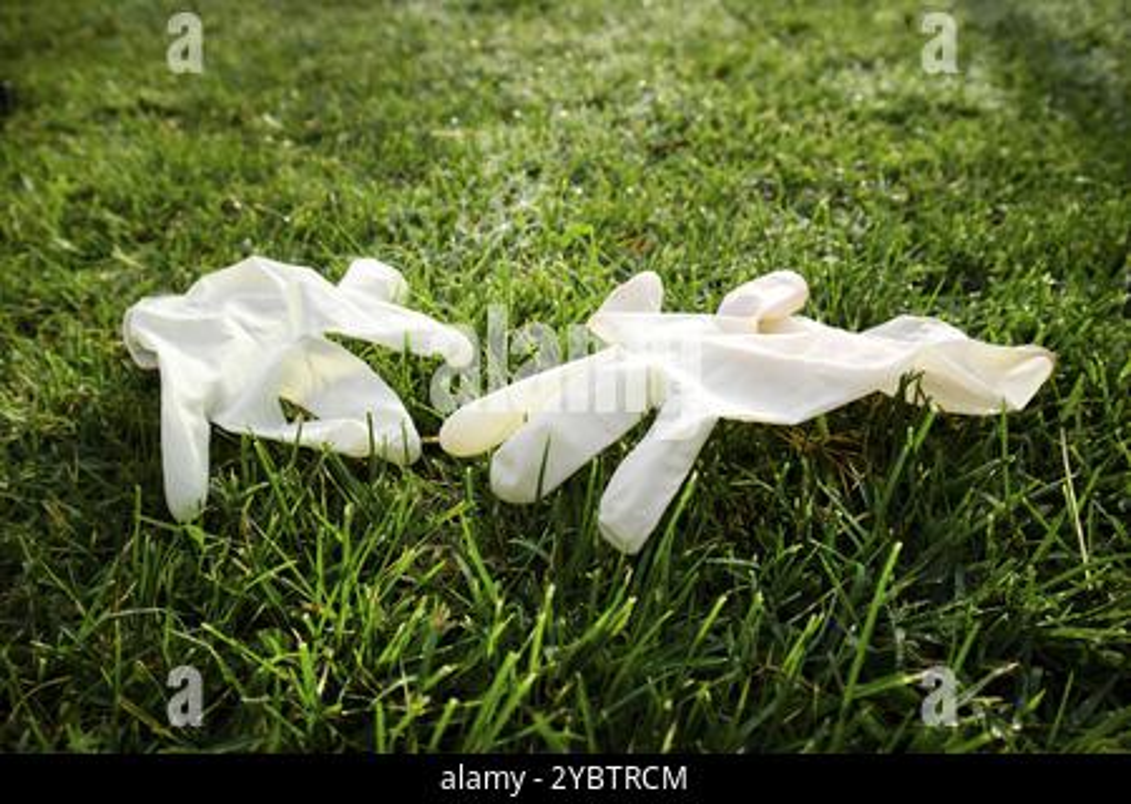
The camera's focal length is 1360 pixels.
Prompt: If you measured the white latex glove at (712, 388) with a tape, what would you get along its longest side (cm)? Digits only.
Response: 22.5

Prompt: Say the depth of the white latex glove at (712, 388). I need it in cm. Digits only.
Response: 49.6

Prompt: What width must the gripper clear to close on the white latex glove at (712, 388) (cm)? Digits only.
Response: 9.0

